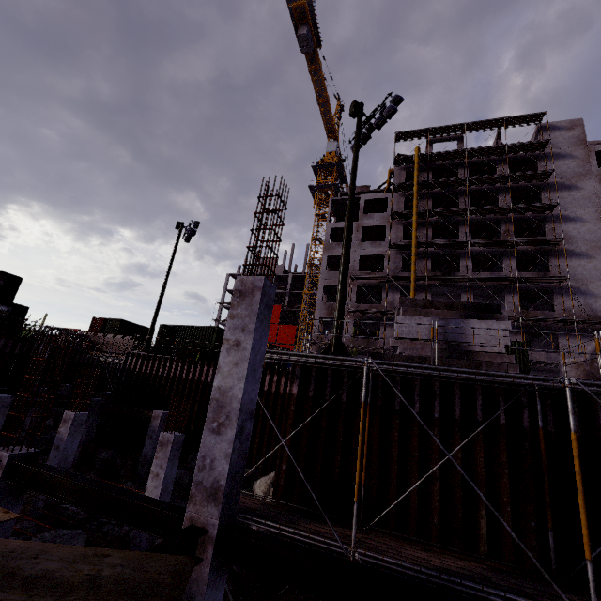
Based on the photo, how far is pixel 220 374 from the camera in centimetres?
532

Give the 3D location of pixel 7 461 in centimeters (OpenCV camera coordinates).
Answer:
(-598, 328, 612)

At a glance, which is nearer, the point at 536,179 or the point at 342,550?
the point at 342,550

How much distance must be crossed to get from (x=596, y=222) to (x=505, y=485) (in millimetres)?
35707

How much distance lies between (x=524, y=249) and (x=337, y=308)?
100ft

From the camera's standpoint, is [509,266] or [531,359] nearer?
[531,359]

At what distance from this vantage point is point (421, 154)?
36406 millimetres

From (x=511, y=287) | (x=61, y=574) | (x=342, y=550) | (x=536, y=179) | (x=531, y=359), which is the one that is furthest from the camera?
(x=536, y=179)

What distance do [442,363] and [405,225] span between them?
2960 centimetres

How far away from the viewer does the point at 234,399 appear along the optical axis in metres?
5.09

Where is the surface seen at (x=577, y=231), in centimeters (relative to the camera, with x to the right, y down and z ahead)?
(2782, -692, 3012)

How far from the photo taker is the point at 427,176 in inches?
1452

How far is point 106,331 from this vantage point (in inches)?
1624

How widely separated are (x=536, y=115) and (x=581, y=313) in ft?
75.6

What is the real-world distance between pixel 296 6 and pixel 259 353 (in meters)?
52.1

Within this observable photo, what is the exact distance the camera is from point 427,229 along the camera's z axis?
108 ft

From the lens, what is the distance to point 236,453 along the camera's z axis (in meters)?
4.94

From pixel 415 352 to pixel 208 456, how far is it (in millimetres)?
9149

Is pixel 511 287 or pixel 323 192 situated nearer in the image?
pixel 511 287

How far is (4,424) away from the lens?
72.3 feet

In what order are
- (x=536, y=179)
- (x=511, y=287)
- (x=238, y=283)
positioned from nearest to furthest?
(x=238, y=283)
(x=511, y=287)
(x=536, y=179)

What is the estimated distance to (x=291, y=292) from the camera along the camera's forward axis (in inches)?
2574

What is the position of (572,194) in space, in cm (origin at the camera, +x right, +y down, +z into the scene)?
(2841, -1104, 3141)
